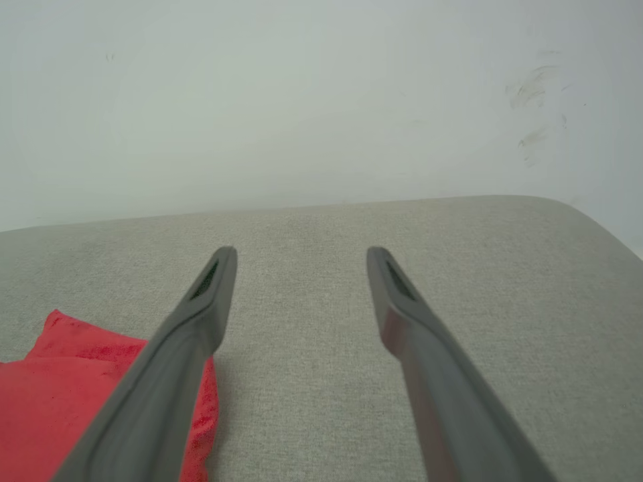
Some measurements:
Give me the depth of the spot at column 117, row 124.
About 63.6cm.
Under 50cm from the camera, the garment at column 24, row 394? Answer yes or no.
yes
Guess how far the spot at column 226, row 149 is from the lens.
Approximately 65.7cm.
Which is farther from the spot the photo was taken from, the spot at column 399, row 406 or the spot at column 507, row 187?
The spot at column 507, row 187 is more distant.
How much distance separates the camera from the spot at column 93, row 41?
Estimated at 54.9cm.
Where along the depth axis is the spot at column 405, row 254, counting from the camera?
Maybe 38.7cm.
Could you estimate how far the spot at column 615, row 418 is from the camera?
That's 23.1cm.
